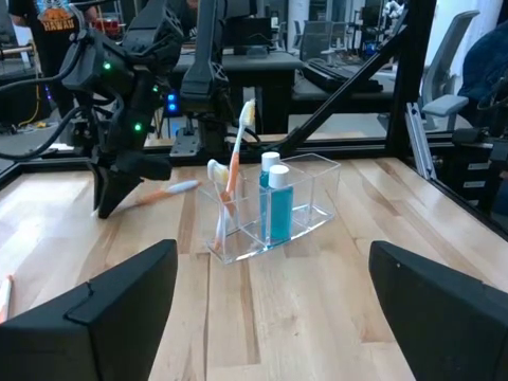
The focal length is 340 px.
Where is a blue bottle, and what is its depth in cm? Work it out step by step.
Location: (278, 174)
Endpoints: (280, 165), (282, 241)
Span in pixels = √((282 − 280)² + (241 − 165)²) = 76 px
Actual span ≈ 9.5 cm
Depth = focal length × actual span / span in pixels = 340 × 9.5 / 76 = 42.5 cm
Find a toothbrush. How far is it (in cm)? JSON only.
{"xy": [187, 185], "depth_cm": 56.9}
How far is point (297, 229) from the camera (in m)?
0.446
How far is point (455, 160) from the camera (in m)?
0.666
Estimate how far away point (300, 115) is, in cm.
97.2
